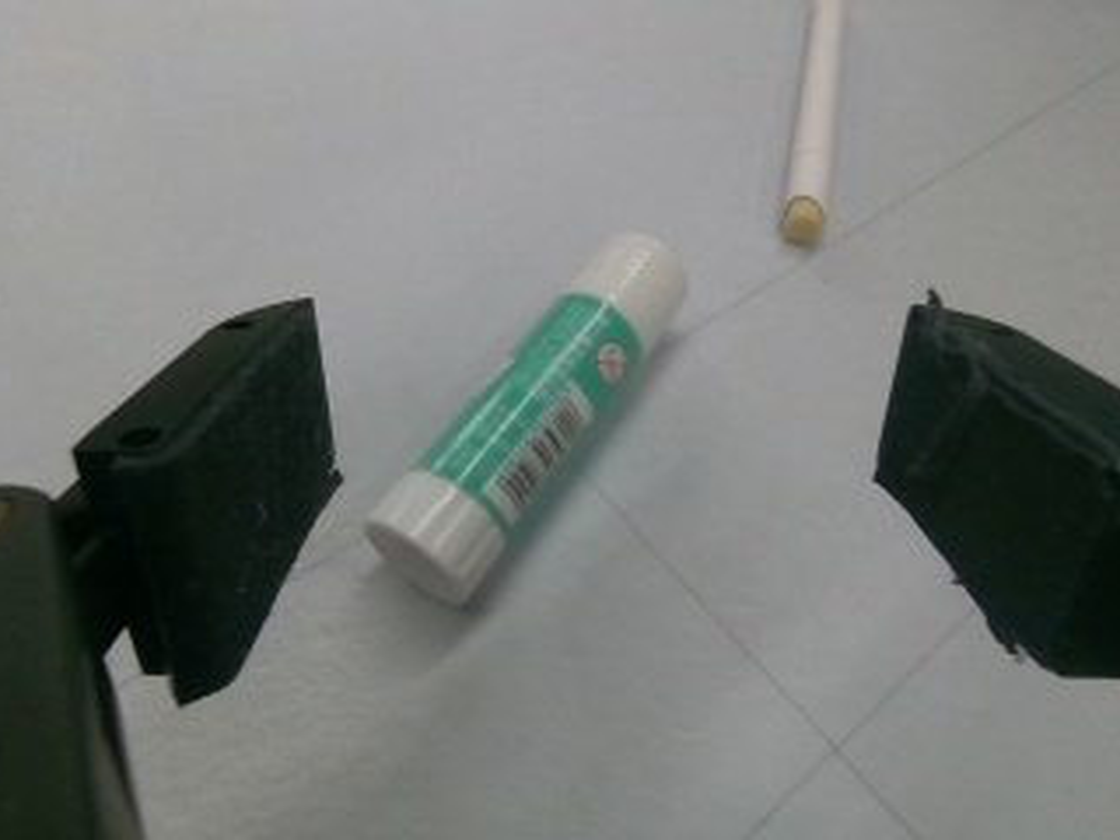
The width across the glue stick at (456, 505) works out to 2 centimetres.
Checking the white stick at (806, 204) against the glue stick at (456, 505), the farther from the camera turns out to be the white stick.
